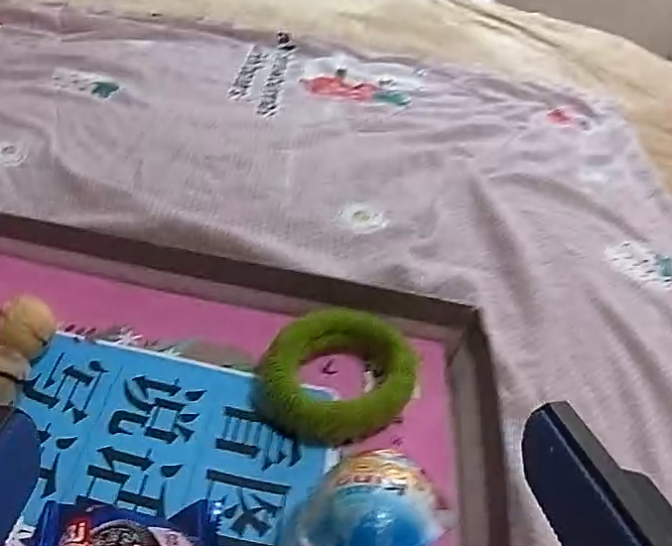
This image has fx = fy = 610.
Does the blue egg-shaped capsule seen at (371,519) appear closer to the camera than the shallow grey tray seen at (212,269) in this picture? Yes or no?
Yes

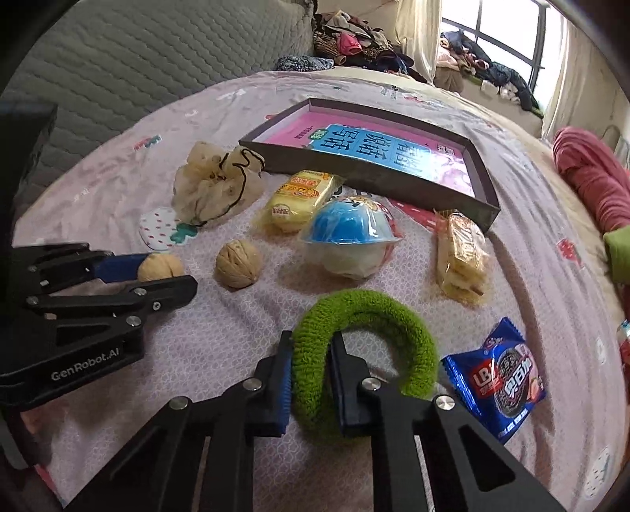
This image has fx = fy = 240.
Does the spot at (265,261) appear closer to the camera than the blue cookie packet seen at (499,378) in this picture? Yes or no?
No

